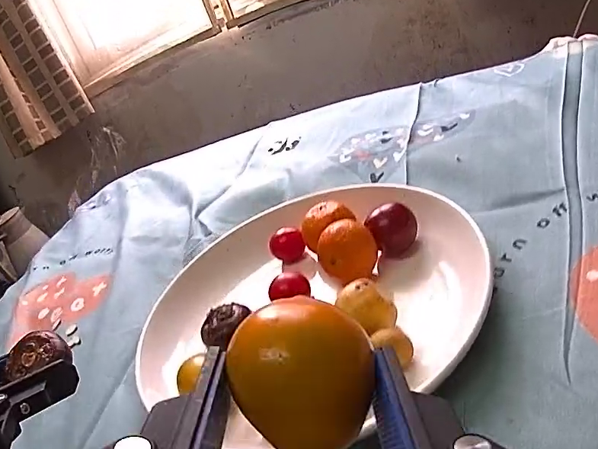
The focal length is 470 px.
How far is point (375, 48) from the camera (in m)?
1.04
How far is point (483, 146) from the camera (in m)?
0.40
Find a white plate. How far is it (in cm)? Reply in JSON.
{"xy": [439, 289], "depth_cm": 30.1}
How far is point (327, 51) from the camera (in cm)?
106.2
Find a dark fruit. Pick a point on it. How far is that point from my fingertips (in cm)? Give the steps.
Where the fingertips would meet: pixel (309, 371), depth ≈ 12.9 cm
Dark fruit: pixel (393, 223), depth ≈ 33.5 cm
Forward = object depth - fingertip depth = 33.5 - 12.9 = 20.6 cm
Right of the fingertips ≈ 6.3 cm
Down from the fingertips ≈ -5.0 cm
Distance = √(forward² + right² + down²) = √(20.6² + 6.3² + (-5.0)²) = 22.1 cm
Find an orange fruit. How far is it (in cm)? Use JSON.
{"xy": [300, 361], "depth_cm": 10.6}
